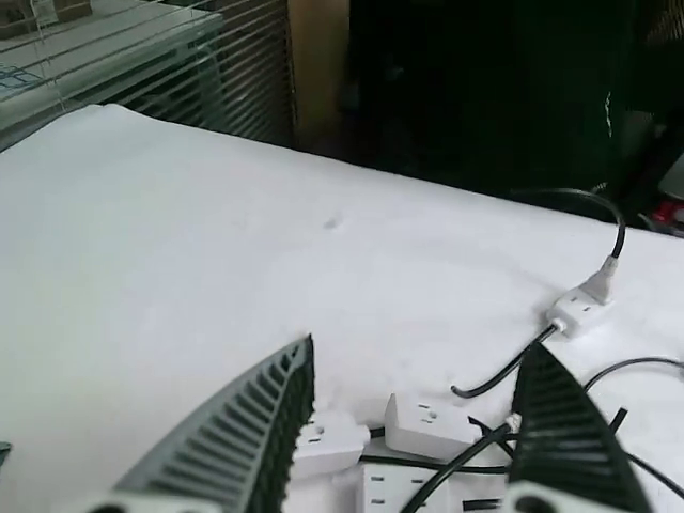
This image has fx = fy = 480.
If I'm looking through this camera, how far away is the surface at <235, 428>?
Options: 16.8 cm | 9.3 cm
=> 9.3 cm
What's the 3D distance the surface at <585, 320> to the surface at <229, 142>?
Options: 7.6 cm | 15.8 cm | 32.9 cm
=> 32.9 cm
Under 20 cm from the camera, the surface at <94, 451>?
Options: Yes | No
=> No
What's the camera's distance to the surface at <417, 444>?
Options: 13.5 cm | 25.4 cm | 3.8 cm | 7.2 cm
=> 25.4 cm
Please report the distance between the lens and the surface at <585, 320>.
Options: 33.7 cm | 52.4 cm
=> 33.7 cm
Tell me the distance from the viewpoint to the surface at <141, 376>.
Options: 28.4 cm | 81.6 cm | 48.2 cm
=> 28.4 cm
